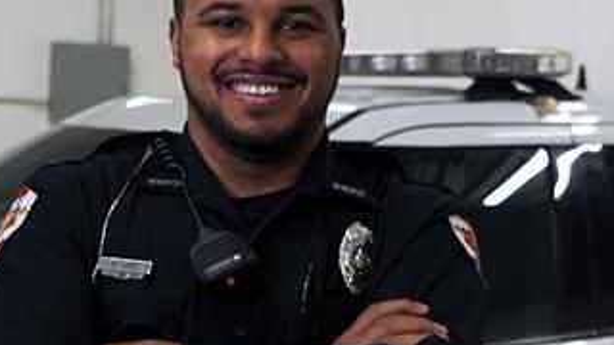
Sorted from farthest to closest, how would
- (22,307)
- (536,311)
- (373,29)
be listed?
1. (373,29)
2. (536,311)
3. (22,307)

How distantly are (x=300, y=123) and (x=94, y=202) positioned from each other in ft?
0.83

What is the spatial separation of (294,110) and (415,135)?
3.58 ft

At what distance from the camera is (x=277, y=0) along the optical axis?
1726mm

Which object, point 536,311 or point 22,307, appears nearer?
point 22,307

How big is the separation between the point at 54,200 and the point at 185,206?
0.15 metres

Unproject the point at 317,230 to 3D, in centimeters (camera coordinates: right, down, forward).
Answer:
(1, 7, 175)

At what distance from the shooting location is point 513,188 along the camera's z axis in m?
2.83

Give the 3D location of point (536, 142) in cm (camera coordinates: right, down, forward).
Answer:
(44, -6, 288)

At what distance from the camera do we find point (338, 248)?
68.5 inches

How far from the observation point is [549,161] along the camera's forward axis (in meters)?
2.88

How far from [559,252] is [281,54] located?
123 cm

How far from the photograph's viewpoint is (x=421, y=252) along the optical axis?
1779 millimetres

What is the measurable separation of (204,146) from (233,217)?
110 mm

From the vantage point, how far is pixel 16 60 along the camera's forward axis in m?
10.7

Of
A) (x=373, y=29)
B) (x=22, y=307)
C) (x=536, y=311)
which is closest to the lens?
(x=22, y=307)

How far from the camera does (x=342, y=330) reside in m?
1.74

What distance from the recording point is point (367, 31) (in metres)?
9.24

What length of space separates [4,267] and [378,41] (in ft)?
24.7

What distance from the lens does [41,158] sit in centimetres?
294

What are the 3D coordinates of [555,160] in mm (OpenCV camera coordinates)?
(482, -25, 2884)

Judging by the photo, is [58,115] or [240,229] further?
[58,115]

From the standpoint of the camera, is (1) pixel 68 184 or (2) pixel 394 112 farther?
(2) pixel 394 112
